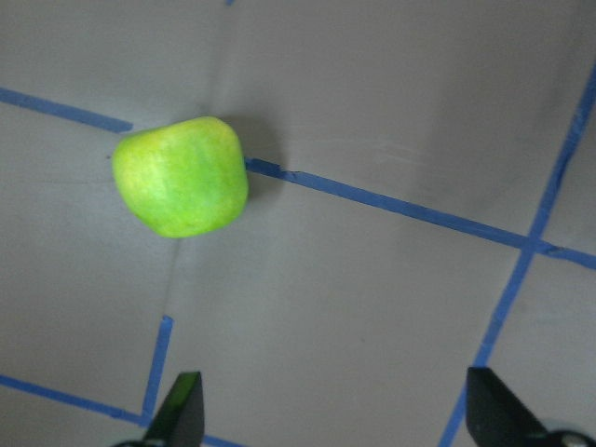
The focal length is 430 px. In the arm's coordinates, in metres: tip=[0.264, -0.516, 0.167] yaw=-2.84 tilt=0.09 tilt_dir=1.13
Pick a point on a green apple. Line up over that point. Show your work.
Green apple: pixel (179, 172)
Where the gripper would land: (329, 259)
Error right in the image ≈ -0.089 m
Error up in the image ≈ 0.072 m
Image right, in the arm's axes = (cos(yaw), sin(yaw)) = (cos(-2.84), sin(-2.84)) = (-0.955, -0.297)
Image up, in the arm's axes = (-sin(yaw), cos(yaw)) = (0.297, -0.955)
Move = error right × image right + error up × image up = -0.089 × (-0.955, -0.297) + 0.072 × (0.297, -0.955) = (0.106, -0.042) m
Goal = tip + move = (0.264, -0.516) + (0.106, -0.042) = (0.370, -0.558) m
Length of the move = √(0.106² + (-0.042)²) = 0.114 m
Lined up before moving (within 0.02 m)? 0.114 ≥ 0.02, so no
